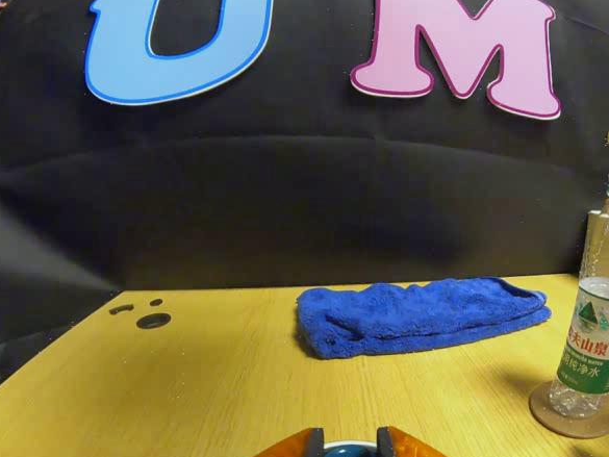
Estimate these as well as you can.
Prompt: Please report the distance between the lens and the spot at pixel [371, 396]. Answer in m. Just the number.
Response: 0.250

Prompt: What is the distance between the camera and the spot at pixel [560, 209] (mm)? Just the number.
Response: 441

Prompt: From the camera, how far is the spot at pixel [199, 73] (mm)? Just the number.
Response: 385

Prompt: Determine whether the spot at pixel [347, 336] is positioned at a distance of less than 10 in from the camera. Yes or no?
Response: No

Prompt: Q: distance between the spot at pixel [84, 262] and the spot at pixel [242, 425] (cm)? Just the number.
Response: 47.2

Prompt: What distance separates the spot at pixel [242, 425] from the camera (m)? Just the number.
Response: 0.221

